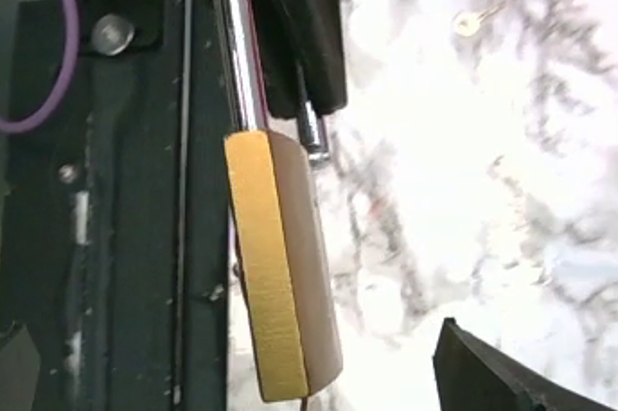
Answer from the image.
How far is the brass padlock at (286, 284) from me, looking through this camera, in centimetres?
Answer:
12.9 cm
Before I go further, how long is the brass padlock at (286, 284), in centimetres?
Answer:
4.9 cm
